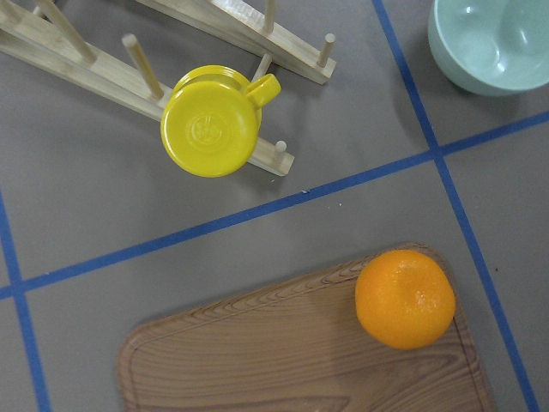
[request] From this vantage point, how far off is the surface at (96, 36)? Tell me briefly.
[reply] Roughly 15.0 inches from the viewpoint.
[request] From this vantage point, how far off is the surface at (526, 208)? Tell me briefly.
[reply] 15.2 inches.
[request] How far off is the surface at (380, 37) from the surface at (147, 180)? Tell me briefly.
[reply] Roughly 10.6 inches in a straight line.
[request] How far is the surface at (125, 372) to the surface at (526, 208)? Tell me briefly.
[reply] Close to 15.5 inches.
